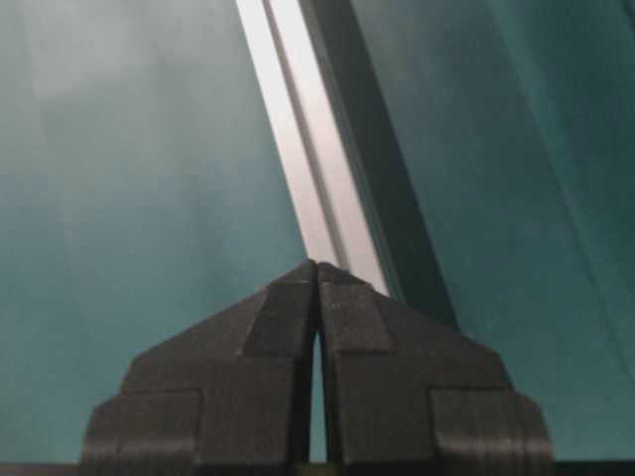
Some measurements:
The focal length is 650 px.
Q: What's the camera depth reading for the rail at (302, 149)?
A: 278 millimeters.
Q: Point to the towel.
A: I can't spot any towel.
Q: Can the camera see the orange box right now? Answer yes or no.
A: No.
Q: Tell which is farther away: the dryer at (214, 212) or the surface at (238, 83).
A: I can't see the dryer here.
